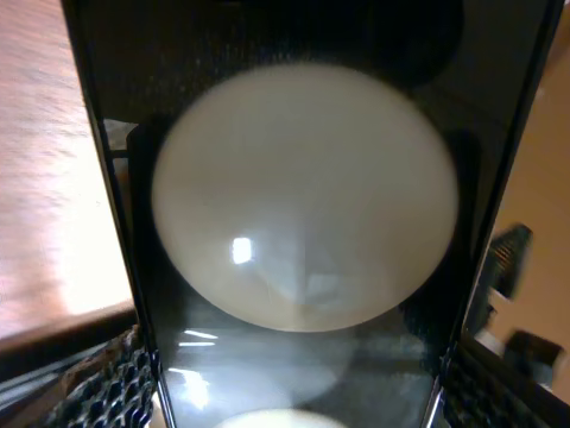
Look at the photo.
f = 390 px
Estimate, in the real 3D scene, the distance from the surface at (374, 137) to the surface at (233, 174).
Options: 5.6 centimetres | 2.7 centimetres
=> 2.7 centimetres
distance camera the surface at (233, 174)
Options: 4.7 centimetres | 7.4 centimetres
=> 7.4 centimetres
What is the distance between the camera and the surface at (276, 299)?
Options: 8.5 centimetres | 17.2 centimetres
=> 8.5 centimetres
